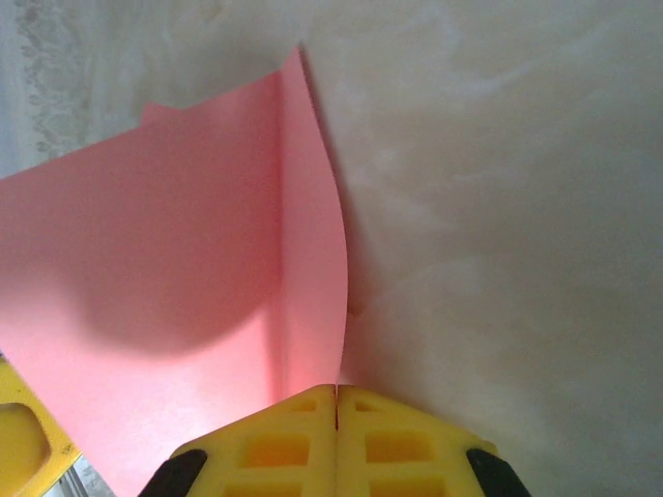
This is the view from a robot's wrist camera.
Operator: How far into the scene is pixel (171, 238), counting from the camera (centimetres)? A rough figure will do.
Robot: 9 cm.
Operator: Camera-wise, pixel (489, 167) or pixel (103, 273), which is closer?
Robot: Pixel (489, 167) sits closer.
Operator: Determine the distance from pixel (425, 76) to pixel (362, 256). In centimetres, please. A rough figure will do.
Robot: Around 4 cm, point to point.
